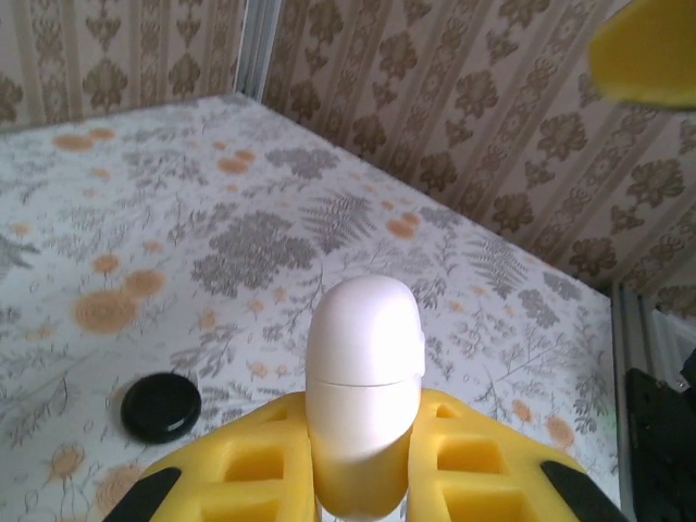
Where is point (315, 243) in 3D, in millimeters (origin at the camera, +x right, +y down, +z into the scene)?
(-41, -22, 492)

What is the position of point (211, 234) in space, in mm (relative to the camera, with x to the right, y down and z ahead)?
(-147, -29, 445)

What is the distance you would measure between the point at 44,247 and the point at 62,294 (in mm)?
60

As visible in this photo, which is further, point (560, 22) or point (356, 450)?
point (560, 22)

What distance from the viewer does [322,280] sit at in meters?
0.446

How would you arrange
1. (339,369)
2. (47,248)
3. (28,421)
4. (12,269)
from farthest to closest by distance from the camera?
(47,248)
(12,269)
(28,421)
(339,369)

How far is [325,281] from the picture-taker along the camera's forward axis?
446mm

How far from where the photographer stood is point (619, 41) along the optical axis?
0.514 ft

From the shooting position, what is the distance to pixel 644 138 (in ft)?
1.869

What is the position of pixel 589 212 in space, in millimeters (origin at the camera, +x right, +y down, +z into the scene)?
(363, -75, 640)

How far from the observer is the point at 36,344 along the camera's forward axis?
0.970 feet

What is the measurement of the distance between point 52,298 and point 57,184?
16.1 centimetres

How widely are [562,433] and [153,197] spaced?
0.477 meters

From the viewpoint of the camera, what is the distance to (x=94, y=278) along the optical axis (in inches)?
13.93

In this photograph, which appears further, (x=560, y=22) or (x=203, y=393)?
(x=560, y=22)

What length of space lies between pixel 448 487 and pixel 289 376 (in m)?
0.300

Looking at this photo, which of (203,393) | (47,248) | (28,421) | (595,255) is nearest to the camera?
(28,421)

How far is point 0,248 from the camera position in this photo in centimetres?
34.6

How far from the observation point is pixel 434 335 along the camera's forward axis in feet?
1.431

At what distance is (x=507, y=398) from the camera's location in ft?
1.318

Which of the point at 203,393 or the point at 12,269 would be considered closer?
the point at 203,393

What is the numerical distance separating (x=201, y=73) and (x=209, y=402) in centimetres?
60.6

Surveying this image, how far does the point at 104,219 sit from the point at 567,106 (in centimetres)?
60.4
